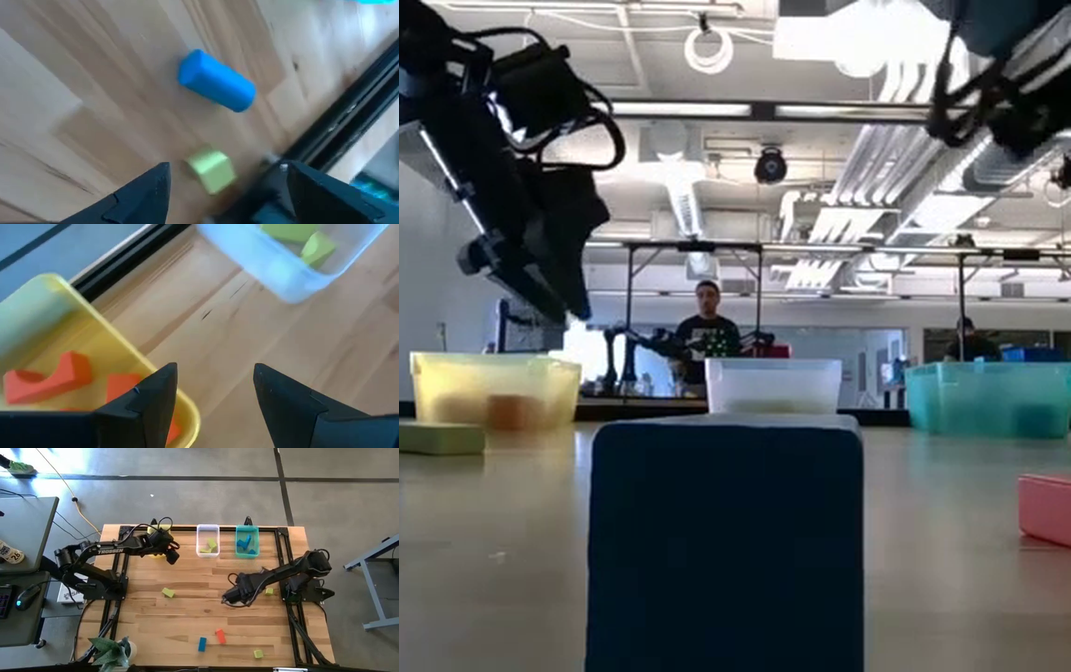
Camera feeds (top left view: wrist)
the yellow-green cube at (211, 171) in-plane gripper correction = 1 centimetre to the left / 6 centimetres down
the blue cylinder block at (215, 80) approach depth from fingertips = 10 centimetres
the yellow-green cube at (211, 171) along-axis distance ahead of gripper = 10 centimetres
